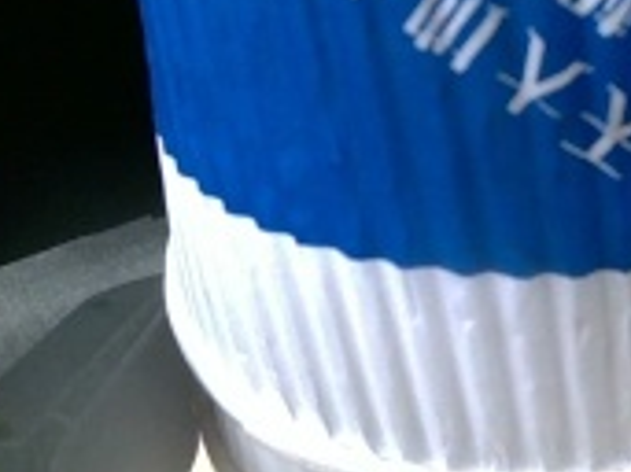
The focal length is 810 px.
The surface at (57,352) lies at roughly 3.1 in from the camera.
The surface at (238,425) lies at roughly 2.6 in from the camera.
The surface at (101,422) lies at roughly 2.9 in from the camera.
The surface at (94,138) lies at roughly 56.7 in from the camera.
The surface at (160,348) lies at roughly 3.3 in from the camera.
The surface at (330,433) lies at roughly 2.2 in from the camera.
